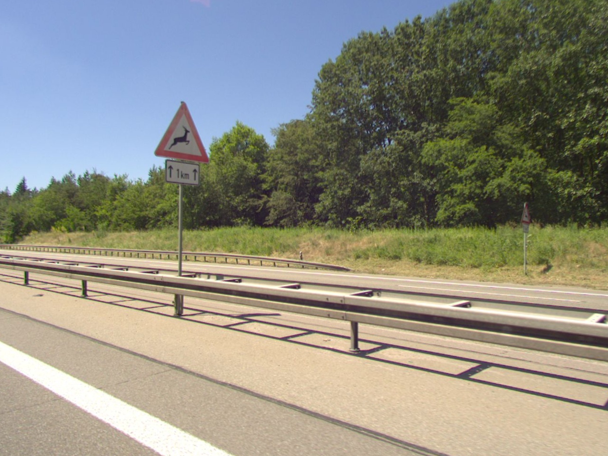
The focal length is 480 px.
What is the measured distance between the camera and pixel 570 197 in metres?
32.7

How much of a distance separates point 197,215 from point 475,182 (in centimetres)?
3675

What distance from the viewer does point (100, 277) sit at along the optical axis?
9854 mm

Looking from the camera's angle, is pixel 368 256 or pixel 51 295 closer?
pixel 51 295

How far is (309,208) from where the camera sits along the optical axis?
54.1 metres

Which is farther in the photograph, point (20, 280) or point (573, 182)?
point (573, 182)

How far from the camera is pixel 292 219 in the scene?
5348cm

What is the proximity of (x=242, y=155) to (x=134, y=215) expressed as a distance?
2355cm

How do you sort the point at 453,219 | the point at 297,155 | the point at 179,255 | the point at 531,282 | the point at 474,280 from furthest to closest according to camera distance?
1. the point at 297,155
2. the point at 179,255
3. the point at 453,219
4. the point at 474,280
5. the point at 531,282

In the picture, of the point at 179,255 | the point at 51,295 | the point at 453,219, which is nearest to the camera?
the point at 51,295

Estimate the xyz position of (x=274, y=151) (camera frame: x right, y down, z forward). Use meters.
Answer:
(-3.68, -9.28, 59.11)

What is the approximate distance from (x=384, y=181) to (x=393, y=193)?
5.88 ft

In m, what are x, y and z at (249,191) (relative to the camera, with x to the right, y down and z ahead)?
(-6.95, -4.54, 60.66)

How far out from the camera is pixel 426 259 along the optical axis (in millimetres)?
27523

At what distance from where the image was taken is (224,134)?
66.8m

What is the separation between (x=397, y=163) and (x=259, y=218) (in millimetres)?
28897

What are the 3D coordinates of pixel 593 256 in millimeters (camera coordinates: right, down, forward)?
(13888, 1313, 22785)

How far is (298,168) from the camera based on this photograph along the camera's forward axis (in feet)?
181

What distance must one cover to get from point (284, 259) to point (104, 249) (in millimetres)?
30073

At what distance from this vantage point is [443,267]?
1038 inches

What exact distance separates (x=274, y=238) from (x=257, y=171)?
23.0 meters

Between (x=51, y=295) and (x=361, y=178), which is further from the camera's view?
(x=361, y=178)

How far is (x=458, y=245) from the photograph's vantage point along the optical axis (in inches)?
1072
